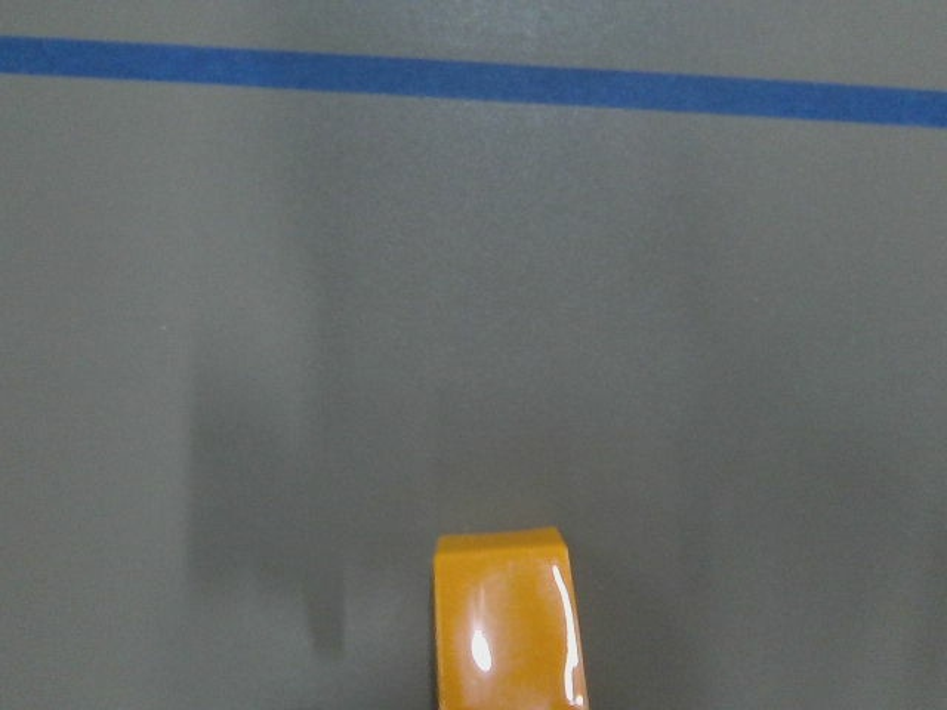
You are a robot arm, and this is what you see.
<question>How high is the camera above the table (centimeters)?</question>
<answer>17.7cm</answer>
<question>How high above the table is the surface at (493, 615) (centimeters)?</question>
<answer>2.7cm</answer>
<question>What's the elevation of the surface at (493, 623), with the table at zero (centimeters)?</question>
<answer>2.8cm</answer>
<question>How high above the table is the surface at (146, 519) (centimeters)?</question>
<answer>0.0cm</answer>
